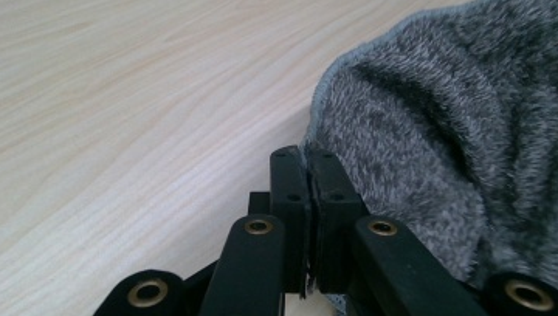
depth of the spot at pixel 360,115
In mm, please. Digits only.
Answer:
176
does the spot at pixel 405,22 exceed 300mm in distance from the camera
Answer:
No.
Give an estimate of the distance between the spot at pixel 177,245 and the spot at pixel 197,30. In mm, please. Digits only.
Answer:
181
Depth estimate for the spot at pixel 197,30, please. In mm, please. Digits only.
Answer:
278
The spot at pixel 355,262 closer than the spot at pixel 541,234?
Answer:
Yes.
